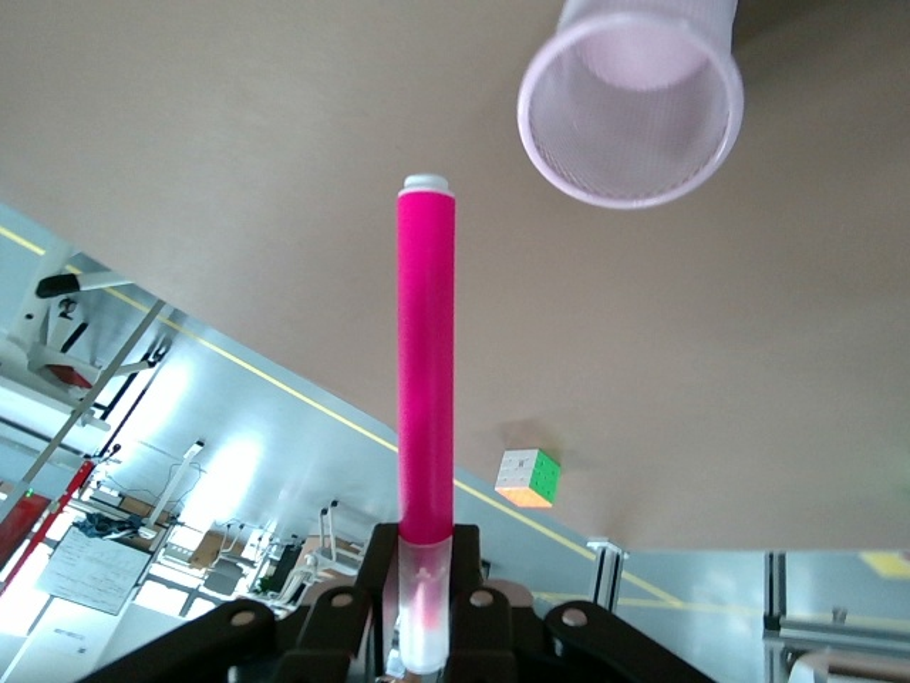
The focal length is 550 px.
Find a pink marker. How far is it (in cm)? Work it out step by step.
Location: (425, 372)
Edges: (398, 424), (452, 424)
Apparent size = 452 − 398 = 54 px
Physical size ≈ 1.4 cm
Distance = focal length × physical size ÷ apparent size = 550 × 1.4 ÷ 54 = 14.3 cm
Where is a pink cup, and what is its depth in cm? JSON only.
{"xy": [633, 107], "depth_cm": 28.5}
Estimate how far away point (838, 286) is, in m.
0.379
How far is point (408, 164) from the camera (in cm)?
39.9
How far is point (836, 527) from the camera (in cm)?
69.0
